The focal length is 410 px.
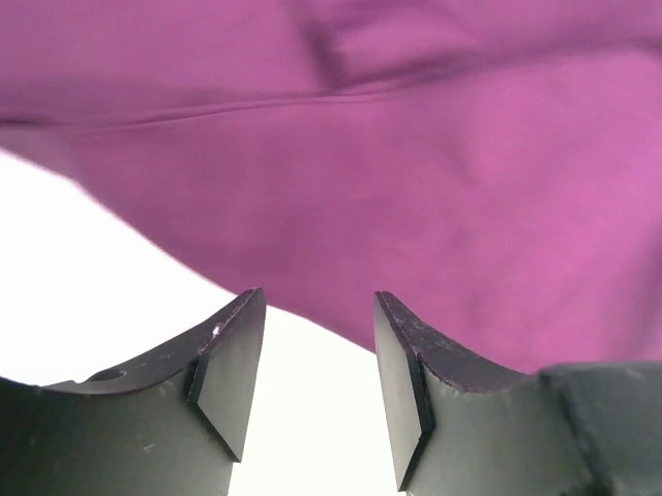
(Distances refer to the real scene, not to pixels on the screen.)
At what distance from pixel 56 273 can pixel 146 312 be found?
0.156 feet

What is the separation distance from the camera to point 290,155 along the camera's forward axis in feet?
0.692

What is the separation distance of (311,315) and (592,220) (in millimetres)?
170

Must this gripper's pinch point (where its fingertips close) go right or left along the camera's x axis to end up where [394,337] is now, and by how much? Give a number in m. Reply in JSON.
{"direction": "right", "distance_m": 0.021}

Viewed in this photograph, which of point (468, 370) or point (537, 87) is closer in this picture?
point (468, 370)

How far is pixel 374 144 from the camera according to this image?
219 mm

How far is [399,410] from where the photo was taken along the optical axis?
0.325ft

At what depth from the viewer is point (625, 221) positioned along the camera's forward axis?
23.4 centimetres

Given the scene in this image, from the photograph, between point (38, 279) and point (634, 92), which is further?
point (634, 92)

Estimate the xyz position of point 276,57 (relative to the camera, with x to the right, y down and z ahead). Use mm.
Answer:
(-28, -98, 200)

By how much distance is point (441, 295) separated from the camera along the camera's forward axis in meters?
0.233

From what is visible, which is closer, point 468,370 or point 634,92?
point 468,370

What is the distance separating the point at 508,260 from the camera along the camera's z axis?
0.232 metres

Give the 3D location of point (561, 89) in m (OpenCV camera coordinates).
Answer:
(0.124, -0.090, 0.219)

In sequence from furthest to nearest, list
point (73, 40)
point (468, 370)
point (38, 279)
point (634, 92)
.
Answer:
1. point (634, 92)
2. point (38, 279)
3. point (73, 40)
4. point (468, 370)

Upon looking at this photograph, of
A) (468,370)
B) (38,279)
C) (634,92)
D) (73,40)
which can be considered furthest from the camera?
(634,92)

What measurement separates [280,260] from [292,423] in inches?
4.64

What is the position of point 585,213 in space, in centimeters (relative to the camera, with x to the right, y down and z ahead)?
(14.4, -2.3, 23.0)

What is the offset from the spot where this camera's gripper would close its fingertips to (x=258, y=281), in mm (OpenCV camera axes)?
(-35, -1, 67)

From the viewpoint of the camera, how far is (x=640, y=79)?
0.741ft

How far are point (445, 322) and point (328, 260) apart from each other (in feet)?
0.262

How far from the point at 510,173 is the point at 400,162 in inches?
2.41

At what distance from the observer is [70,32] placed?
18.0cm

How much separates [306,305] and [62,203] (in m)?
0.133

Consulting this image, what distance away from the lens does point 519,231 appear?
228 mm

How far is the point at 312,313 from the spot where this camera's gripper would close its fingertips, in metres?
0.080

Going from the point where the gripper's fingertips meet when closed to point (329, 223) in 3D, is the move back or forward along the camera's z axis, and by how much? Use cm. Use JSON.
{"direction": "forward", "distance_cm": 6.8}
